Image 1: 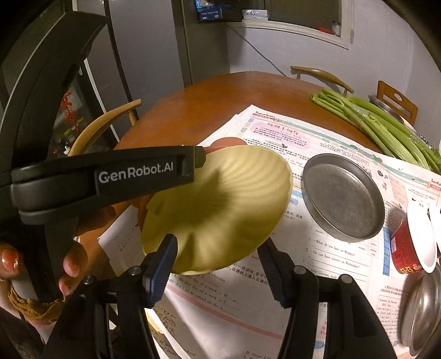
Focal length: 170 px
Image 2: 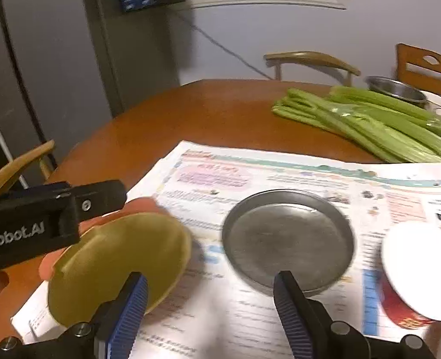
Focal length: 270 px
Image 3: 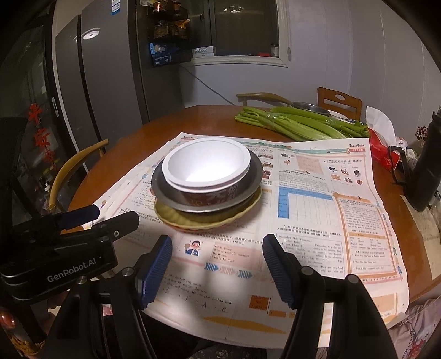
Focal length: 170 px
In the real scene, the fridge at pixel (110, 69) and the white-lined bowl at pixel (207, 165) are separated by 1.040 metres, point to point.
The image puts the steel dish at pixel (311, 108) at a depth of 0.585 metres.
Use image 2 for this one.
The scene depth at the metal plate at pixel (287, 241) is 0.271 metres.
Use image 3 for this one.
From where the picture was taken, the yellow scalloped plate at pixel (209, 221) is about 0.188 metres away.
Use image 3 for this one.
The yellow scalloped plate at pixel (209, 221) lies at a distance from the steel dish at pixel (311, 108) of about 0.698 metres.
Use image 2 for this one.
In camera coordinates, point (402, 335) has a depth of 0.166 metres.
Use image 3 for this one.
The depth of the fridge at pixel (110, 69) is 0.653 metres.
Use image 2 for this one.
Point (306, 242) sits 0.267 metres from the camera.
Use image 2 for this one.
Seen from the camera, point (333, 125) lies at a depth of 0.438 metres.
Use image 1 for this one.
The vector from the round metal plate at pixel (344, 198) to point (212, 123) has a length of 0.261 metres.
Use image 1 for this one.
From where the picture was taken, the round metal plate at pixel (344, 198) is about 0.186 metres away.
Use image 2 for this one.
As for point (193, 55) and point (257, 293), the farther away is point (193, 55).
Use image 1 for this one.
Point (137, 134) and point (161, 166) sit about 0.299 metres from each other.
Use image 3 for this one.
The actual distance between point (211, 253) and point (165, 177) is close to 0.108 metres.
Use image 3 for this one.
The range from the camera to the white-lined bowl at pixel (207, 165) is 0.241 metres.
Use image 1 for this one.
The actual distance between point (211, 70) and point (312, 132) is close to 0.963 metres.
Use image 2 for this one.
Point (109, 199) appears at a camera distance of 0.139 metres.
